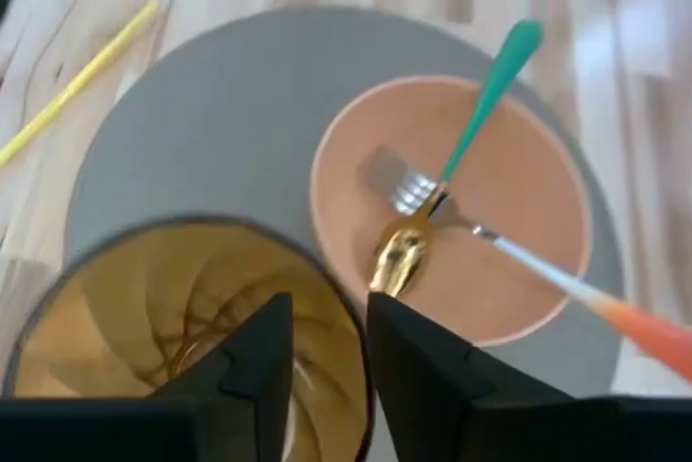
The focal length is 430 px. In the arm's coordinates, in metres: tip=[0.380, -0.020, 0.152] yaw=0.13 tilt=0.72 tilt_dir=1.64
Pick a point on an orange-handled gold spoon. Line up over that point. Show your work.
Orange-handled gold spoon: at (609, 311)
Going straight down, the gripper lands at: (298, 368)
Error right in the image ≈ 0.142 m
Error up in the image ≈ 0.019 m
Image right, in the arm's axes = (cos(yaw), sin(yaw)) = (cos(0.13), sin(0.13)) = (0.992, 0.130)
Image up, in the arm's axes = (-sin(yaw), cos(yaw)) = (-0.130, 0.992)
Move = error right × image right + error up × image up = 0.142 × (0.992, 0.130) + 0.019 × (-0.130, 0.992) = (0.138, 0.037) m
New position = tip + move = (0.380, -0.020) + (0.138, 0.037) = (0.518, 0.017) m
Distance to move = √(0.138² + 0.037²) = 0.143 m
Lined up to begin with (within 0.02 m)? 0.143 ≥ 0.02, so no
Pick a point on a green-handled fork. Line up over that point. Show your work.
Green-handled fork: at (488, 94)
Going straight down, the gripper lands at: (298, 368)
Error right in the image ≈ 0.106 m
Error up in the image ≈ 0.145 m
Image right, in the arm's axes = (cos(yaw), sin(yaw)) = (cos(0.13), sin(0.13)) = (0.992, 0.130)
Image up, in the arm's axes = (-sin(yaw), cos(yaw)) = (-0.130, 0.992)
Move = error right × image right + error up × image up = 0.106 × (0.992, 0.130) + 0.145 × (-0.130, 0.992) = (0.086, 0.158) m
New position = tip + move = (0.380, -0.020) + (0.086, 0.158) = (0.466, 0.138) m
Distance to move = √(0.086² + 0.158²) = 0.180 m
Lined up to begin with (within 0.02 m)? 0.180 ≥ 0.02, so no
